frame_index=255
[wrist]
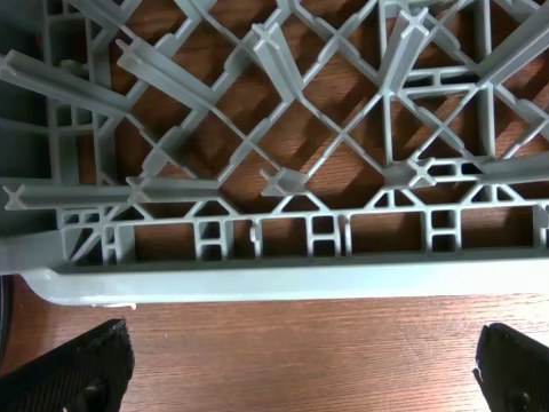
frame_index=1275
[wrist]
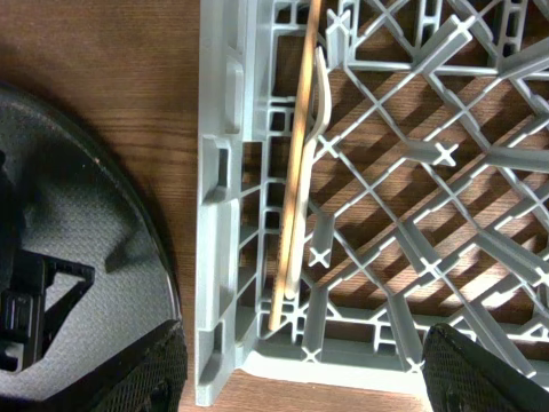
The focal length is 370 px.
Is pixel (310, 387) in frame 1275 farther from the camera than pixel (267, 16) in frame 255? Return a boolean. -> True
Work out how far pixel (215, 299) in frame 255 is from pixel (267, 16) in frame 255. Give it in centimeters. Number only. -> 17.1
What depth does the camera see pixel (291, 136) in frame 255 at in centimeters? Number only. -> 22.8
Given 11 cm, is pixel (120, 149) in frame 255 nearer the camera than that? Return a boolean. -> False
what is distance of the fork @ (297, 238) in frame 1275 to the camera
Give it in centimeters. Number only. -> 24.0
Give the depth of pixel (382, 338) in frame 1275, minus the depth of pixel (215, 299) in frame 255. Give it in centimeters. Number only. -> 5.4
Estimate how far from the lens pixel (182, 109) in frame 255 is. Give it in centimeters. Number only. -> 23.9
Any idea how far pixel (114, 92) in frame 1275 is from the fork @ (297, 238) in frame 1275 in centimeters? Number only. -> 17.5
